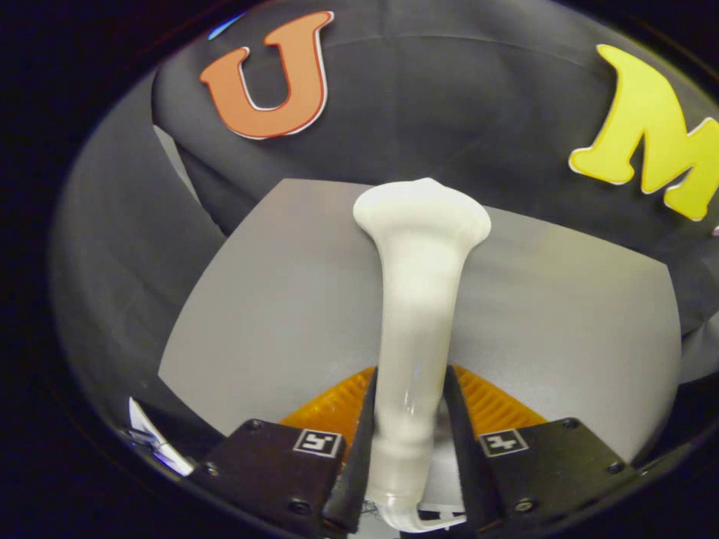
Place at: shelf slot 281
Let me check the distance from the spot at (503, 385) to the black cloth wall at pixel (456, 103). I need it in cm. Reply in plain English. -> About 33.1 centimetres.
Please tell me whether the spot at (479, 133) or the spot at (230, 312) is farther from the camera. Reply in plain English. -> The more distant is the spot at (479, 133).
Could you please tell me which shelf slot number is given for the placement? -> Slot 281
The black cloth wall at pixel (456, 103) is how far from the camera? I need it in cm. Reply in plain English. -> Close to 21.5 centimetres.
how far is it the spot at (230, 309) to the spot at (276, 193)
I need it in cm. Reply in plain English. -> Roughly 13.9 centimetres.
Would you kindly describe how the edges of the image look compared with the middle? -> The edges are dark and curved, while the middle is brighter.
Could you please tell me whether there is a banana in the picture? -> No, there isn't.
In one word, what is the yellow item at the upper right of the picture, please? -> Letter
